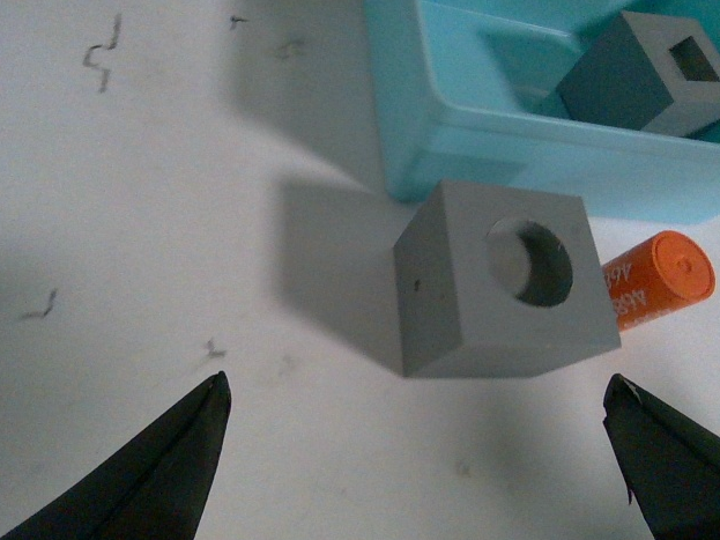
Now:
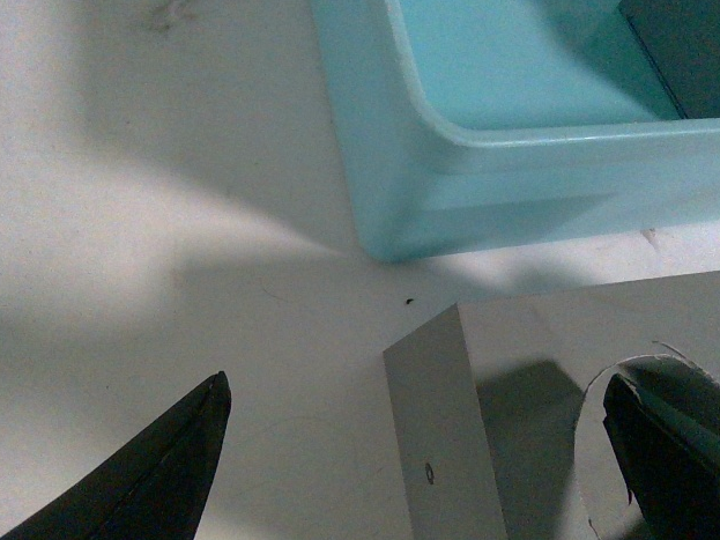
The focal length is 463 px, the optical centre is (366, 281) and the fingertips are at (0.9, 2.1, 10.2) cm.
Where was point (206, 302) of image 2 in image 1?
[294, 204]
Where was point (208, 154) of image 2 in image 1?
[303, 126]
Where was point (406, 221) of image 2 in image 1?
[417, 161]
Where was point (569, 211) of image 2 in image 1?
[502, 176]
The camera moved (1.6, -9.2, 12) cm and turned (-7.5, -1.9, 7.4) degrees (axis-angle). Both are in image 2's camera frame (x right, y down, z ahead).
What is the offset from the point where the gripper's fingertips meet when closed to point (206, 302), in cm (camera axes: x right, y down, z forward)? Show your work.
Match in image 1: (294, 204)
Lens distortion: small
Corrected for the turn = (294, 204) rotated by (7.5, 1.9, -7.4) degrees = (294, 150)
Shift in y = 150 − 302 = -152 px
Pixels from centre = 150 − 281 = -131 px
Depth = (focal length × move down − pixels from centre × move ahead) / shift = (463 × (-9.2) − (-131) × 12) / (-152) = (-4259.6 − (-1572)) / (-152) = -2687.6 / (-152) = 17.7 cm
Right of the camera = (x − centre x) × depth / focal length = (206 − 366) × 17.7 / 463 = -6.1 cm
Down from the camera = (y − centre y) × depth / focal length = (302 − 281) × 17.7 / 463 = 0.8 cm
From the fingertips = (right, down, depth) − fingertips = (-6.1, 0.8, 17.7) − (0.9, 2.1, 10.2) = (-7.0, -1.3, 7.5) cm
Between the fingers? no
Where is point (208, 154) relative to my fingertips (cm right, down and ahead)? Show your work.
Match in image 1: (303, 126)
Lens distortion: small
Corrected for the turn = (303, 126) rotated by (7.5, 1.9, -7.4) degrees = (291, 65)
Shift in y = 65 − 154 = -89 px
Pixels from centre = 65 − 281 = -216 px
Depth = (focal length × move down − pixels from centre × move ahead) / shift = (463 × (-9.2) − (-216) × 12) / (-89) = (-4259.6 − (-2592)) / (-89) = -1667.6 / (-89) = 18.7 cm
Right of the camera = (x − centre x) × depth / focal length = (208 − 366) × 18.7 / 463 = -6.4 cm
Down from the camera = (y − centre y) × depth / focal length = (154 − 281) × 18.7 / 463 = -5.1 cm
From the fingertips = (right, down, depth) − fingertips = (-6.4, -5.1, 18.7) − (0.9, 2.1, 10.2) = (-7.3, -7.2, 8.5) cm
Between the fingers? no
